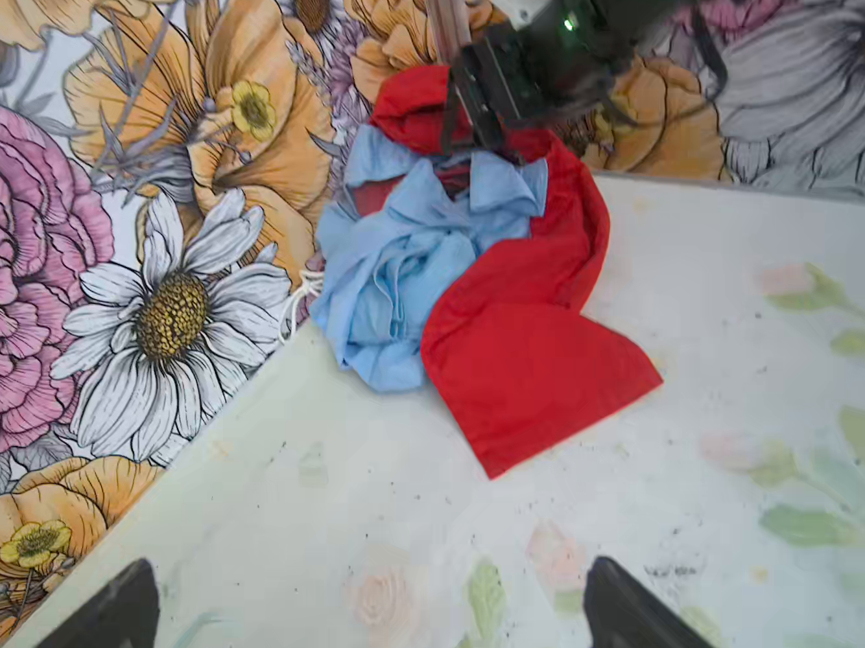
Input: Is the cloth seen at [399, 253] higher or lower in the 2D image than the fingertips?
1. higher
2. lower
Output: 1.
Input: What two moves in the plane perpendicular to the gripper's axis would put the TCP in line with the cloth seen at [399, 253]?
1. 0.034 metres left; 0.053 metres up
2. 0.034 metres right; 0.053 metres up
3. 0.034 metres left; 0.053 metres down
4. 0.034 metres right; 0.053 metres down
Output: 4.
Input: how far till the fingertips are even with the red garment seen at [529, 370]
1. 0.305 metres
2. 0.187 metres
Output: 1.
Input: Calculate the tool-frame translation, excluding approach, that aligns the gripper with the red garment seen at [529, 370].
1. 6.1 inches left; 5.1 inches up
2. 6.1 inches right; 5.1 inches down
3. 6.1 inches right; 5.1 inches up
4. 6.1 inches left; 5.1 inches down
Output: 2.
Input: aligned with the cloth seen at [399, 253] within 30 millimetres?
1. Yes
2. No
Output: 2.
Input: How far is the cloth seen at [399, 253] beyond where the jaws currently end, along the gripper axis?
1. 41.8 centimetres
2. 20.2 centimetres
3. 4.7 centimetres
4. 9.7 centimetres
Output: 1.
